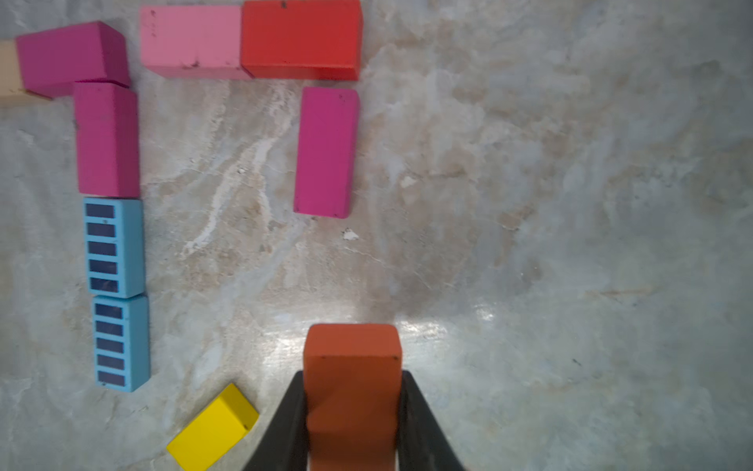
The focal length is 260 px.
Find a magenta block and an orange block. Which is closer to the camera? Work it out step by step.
Magenta block: pixel (326, 150), depth ≈ 13.9 cm
Orange block: pixel (353, 391), depth ≈ 8.3 cm
Compare the depths: 8.3 < 13.9
Closer: orange block
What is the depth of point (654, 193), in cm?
13.2
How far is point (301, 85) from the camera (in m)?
0.15
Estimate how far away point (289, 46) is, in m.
0.14
